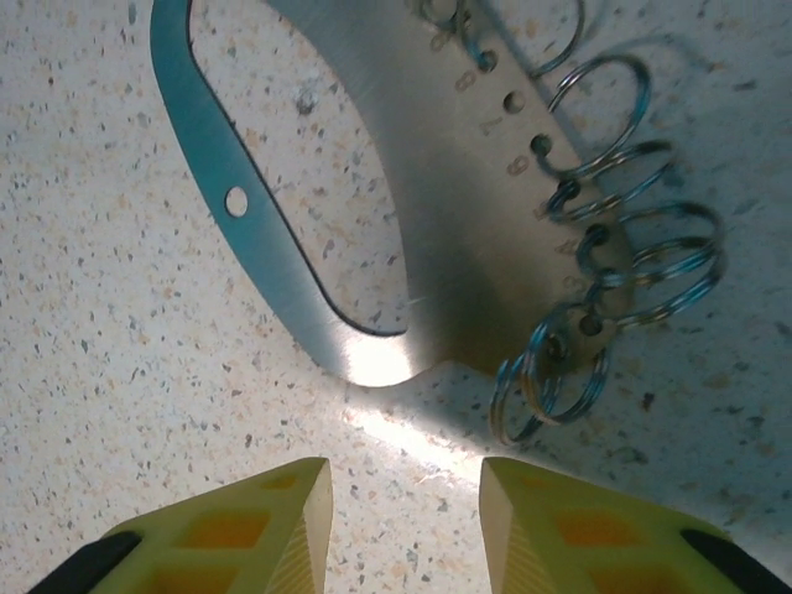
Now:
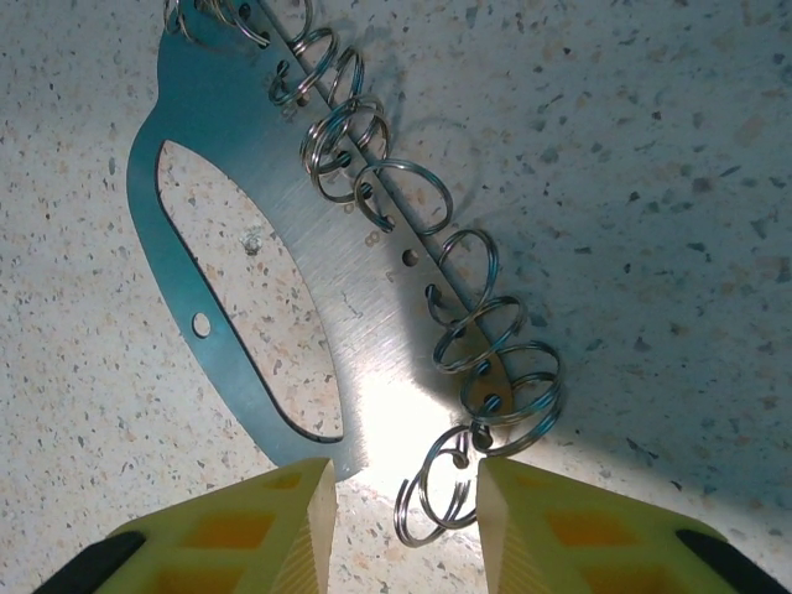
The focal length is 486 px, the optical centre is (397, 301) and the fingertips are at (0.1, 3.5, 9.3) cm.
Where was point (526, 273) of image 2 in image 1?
[664, 119]
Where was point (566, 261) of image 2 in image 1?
[719, 101]
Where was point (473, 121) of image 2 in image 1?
out of view
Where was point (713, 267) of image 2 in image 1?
out of view
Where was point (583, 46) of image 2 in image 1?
out of view
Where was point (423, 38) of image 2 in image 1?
out of view
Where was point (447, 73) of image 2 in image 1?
out of view
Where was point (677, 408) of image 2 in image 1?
out of view
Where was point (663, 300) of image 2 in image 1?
out of view
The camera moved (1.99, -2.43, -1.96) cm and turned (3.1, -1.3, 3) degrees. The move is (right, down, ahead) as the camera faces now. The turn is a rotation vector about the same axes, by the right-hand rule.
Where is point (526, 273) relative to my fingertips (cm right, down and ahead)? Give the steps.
Same point in image 1: (664, 119)
Lens distortion: small
Without the rotation = (664, 119) rotated by (-3.1, 1.3, -3) degrees = (664, 133)
Parallax in y = 133 - 273 = -140 px
Pixels from centre = 133 - 301 = -168 px
Depth = (focal length * move down - pixels from centre * move ahead) / parallax = (486 * (-2.43) - (-168) * (-1.96)) / (-140) = (-1180.98 - 329.28) / (-140) = -1510.26 / (-140) = 10.8 cm
Right of the camera = (x - centre x) * depth / focal length = (526 - 397) * 10.8 / 486 = 2.9 cm
Down from the camera = (y - centre y) * depth / focal length = (273 - 301) * 10.8 / 486 = -0.6 cm
From the fingertips = (right, down, depth) - fingertips = (2.9, -0.6, 10.8) - (0.1, 3.5, 9.3) = (2.8, -4.1, 1.5) cm
Between the fingers? no
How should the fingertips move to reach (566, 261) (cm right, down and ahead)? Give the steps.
Same point in image 1: (719, 101)
Lens distortion: small
Without the rotation = (719, 101) rotated by (-3.1, 1.3, -3) degrees = (718, 112)
Parallax in x = 718 - 566 = 152 px
Pixels from centre = 718 - 397 = 321 px
Depth = (focal length * move right - pixels from centre * move ahead) / parallax = (486 * 1.99 - 321 * (-1.96)) / 152 = (967.14 - (-629.16)) / 152 = 1596.3 / 152 = 10.5 cm
Right of the camera = (x - centre x) * depth / focal length = (566 - 397) * 10.5 / 486 = 3.7 cm
Down from the camera = (y - centre y) * depth / focal length = (261 - 301) * 10.5 / 486 = -0.9 cm
From the fingertips = (right, down, depth) - fingertips = (3.7, -0.9, 10.5) - (0.1, 3.5, 9.3) = (3.6, -4.4, 1.2) cm
Between the fingers? no
